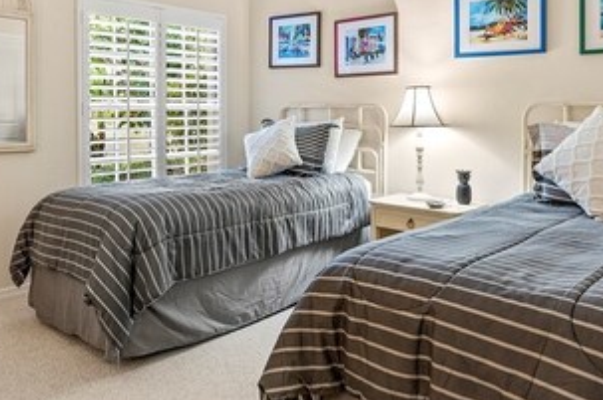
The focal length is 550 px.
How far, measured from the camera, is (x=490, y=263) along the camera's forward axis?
5.54 ft

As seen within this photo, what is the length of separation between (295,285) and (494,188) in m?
1.41

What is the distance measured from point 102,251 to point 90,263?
0.49ft

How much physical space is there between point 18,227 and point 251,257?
64.7 inches

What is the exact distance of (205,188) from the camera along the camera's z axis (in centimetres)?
306

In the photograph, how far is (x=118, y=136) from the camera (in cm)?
395

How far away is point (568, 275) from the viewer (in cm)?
161

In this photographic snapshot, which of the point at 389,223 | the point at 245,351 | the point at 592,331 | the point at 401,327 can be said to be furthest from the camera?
the point at 389,223

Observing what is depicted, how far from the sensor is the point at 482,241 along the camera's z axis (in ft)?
6.35

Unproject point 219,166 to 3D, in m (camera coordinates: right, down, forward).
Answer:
(-0.73, -0.31, 4.76)

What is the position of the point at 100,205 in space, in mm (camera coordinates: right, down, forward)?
(-1000, 22, 2668)

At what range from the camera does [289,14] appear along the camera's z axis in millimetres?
4514

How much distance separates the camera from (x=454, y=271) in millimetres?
1619

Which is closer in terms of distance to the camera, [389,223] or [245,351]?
[245,351]

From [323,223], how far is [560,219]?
4.76ft

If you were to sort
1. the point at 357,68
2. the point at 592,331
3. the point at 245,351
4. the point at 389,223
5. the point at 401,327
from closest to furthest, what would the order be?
the point at 592,331 < the point at 401,327 < the point at 245,351 < the point at 389,223 < the point at 357,68

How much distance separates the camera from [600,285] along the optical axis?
1.51 m

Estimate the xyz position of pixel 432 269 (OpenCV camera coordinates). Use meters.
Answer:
(0.37, 0.19, 1.65)

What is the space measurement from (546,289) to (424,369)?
375mm

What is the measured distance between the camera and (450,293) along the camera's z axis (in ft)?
5.07

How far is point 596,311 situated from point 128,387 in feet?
6.16

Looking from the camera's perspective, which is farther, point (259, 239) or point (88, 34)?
point (88, 34)

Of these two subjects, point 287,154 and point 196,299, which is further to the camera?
point 287,154
